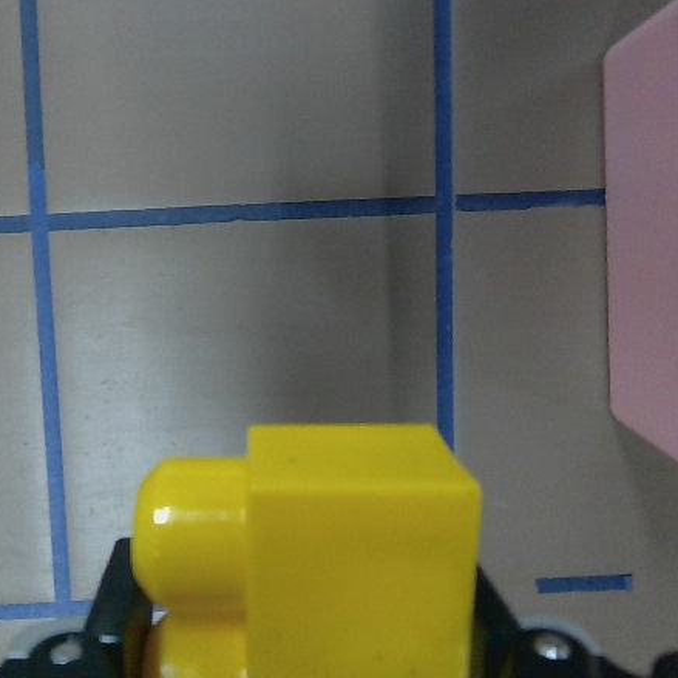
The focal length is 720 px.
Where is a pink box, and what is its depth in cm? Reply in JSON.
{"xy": [666, 291], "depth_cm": 36.7}
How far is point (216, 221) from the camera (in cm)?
42.8
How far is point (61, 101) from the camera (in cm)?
42.1
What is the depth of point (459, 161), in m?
0.424
